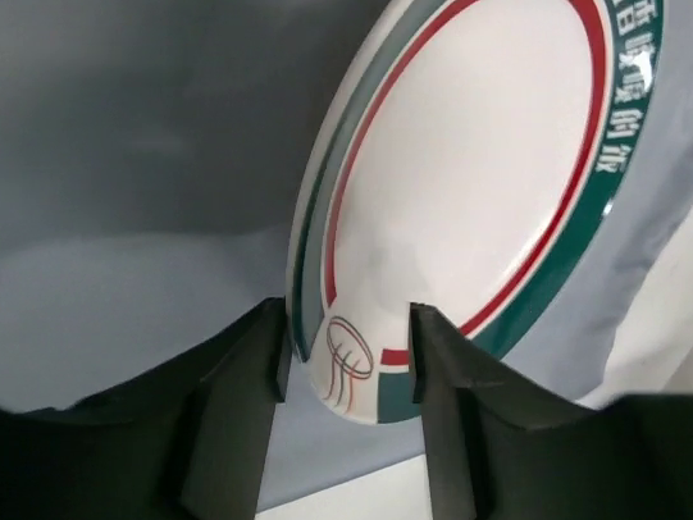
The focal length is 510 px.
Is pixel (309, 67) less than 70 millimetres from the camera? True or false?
false
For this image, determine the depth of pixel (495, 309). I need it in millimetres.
238 millimetres
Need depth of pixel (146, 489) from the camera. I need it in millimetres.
64 millimetres
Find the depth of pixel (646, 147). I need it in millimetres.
274 millimetres
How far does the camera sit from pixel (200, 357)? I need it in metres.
0.100 metres
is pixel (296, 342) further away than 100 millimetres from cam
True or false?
true
